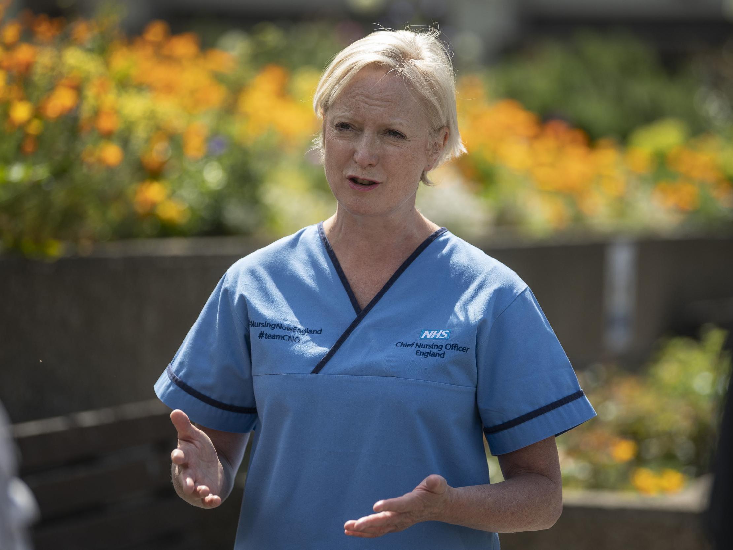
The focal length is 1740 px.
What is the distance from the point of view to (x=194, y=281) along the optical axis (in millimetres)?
8734

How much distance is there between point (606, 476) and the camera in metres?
9.05

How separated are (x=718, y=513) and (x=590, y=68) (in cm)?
2521

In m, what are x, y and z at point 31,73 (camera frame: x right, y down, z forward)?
(-1.52, -0.92, 7.91)

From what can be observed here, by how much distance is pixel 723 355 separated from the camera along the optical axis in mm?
3812

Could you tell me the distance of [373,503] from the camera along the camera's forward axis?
142 inches

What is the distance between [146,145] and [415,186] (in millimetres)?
5529

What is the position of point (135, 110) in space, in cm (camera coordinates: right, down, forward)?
(-124, -88, 937)

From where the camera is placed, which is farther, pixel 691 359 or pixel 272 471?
pixel 691 359

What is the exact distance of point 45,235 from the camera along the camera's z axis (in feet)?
24.9

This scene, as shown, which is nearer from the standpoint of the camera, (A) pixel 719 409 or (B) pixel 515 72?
(A) pixel 719 409

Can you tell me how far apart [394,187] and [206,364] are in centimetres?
61

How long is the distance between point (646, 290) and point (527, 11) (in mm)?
18298

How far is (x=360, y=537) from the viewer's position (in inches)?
141

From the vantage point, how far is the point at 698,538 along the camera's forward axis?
25.6ft

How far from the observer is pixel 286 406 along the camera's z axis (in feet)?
12.1

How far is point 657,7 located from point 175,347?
84.2ft

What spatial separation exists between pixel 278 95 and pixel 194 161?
5893 millimetres

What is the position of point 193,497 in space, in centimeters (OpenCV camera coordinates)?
(-35, 45, 356)

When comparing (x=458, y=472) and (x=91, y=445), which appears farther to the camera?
(x=91, y=445)

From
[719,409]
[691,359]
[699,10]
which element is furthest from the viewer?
[699,10]

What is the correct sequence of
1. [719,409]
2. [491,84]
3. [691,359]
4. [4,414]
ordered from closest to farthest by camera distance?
[719,409], [4,414], [691,359], [491,84]

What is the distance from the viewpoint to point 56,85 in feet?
26.3
